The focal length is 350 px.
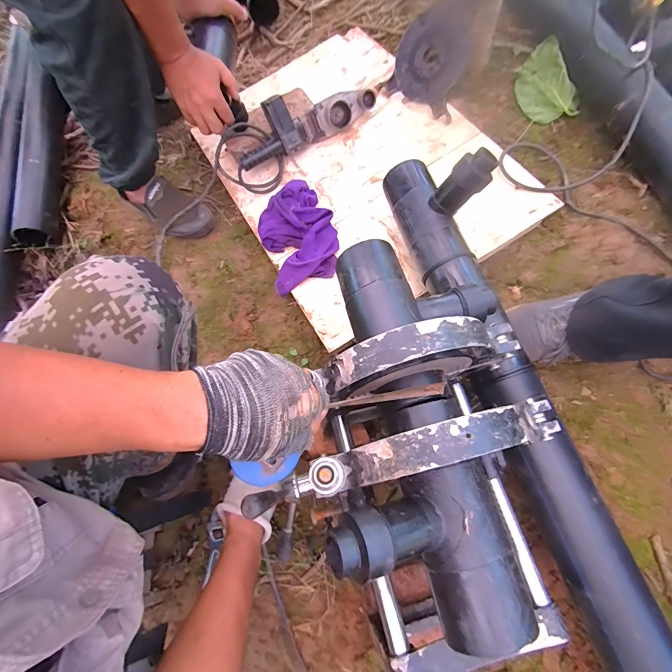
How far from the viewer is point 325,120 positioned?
0.823 meters

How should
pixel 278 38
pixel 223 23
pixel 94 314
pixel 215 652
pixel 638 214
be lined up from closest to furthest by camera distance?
pixel 94 314 → pixel 215 652 → pixel 638 214 → pixel 223 23 → pixel 278 38

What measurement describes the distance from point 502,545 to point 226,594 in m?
0.308

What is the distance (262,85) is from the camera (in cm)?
97.7

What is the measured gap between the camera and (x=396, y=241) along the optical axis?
0.718m

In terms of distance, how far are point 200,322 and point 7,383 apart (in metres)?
0.559

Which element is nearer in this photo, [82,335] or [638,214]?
[82,335]

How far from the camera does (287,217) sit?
733 millimetres

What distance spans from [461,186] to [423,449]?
0.431m

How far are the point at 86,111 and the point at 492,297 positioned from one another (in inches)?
28.58

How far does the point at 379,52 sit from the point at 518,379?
908 millimetres

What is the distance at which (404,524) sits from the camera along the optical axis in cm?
33.2

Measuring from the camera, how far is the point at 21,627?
0.226m

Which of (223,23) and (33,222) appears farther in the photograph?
(33,222)

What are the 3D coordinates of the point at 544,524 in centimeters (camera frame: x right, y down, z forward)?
(27.9, 25.2, 46.7)

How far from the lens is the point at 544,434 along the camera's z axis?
0.382m

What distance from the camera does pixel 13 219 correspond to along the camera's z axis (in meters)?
0.847

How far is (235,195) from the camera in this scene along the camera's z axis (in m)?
0.851

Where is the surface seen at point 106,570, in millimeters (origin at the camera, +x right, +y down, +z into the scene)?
(-206, 211, 314)

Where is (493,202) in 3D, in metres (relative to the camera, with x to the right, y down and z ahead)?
(0.318, -0.270, 0.704)

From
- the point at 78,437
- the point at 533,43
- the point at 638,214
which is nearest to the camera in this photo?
the point at 78,437

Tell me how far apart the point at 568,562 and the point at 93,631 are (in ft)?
1.705

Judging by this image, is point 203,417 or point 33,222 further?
point 33,222
